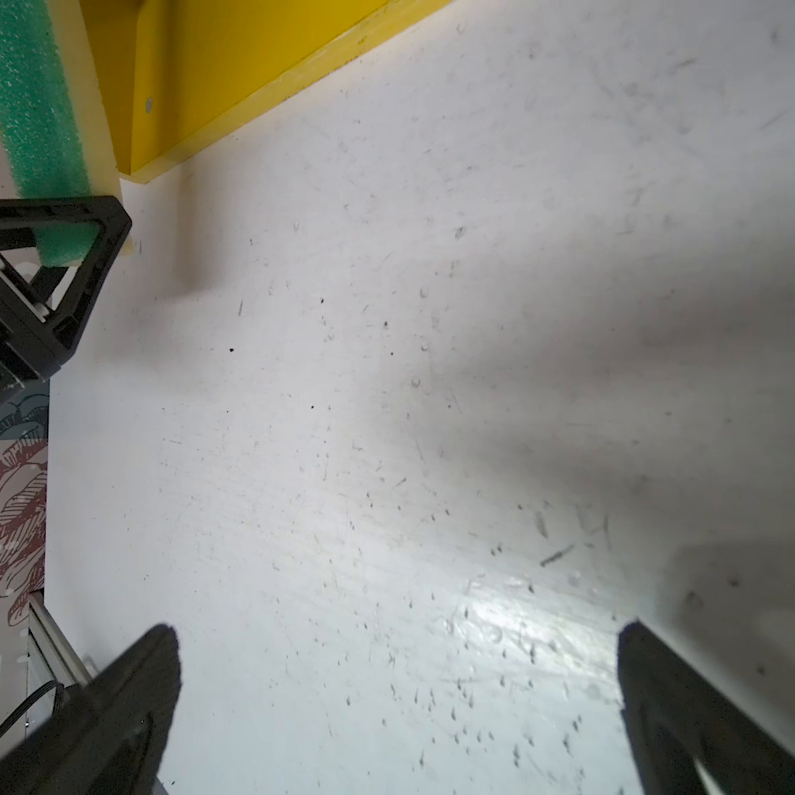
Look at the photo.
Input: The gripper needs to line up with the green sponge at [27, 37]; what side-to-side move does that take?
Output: 16.8cm to the left, approximately.
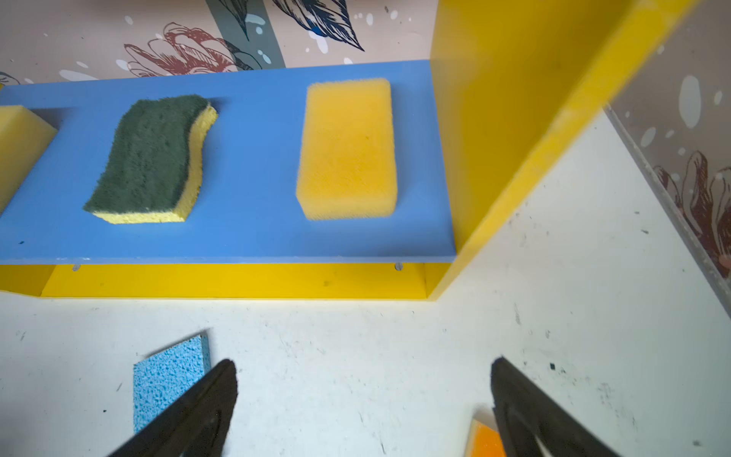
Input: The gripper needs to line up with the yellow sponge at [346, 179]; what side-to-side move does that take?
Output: 1.3cm to the left, approximately.
